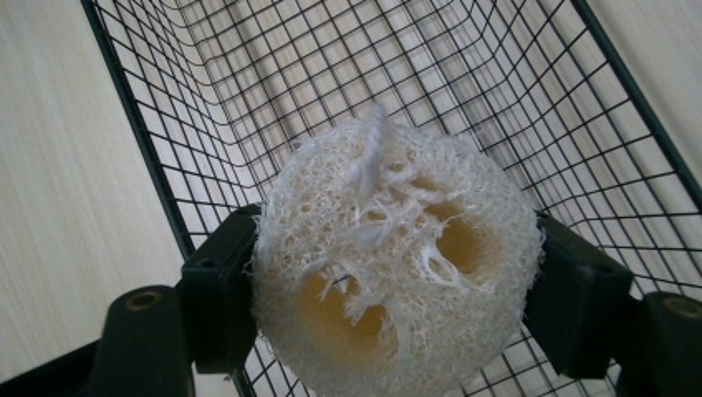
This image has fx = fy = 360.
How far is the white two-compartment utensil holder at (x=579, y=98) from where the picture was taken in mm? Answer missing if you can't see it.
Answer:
missing
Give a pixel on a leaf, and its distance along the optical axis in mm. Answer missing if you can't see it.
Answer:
missing
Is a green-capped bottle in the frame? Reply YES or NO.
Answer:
NO
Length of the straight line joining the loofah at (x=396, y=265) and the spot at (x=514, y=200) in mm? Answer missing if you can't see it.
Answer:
~23 millimetres
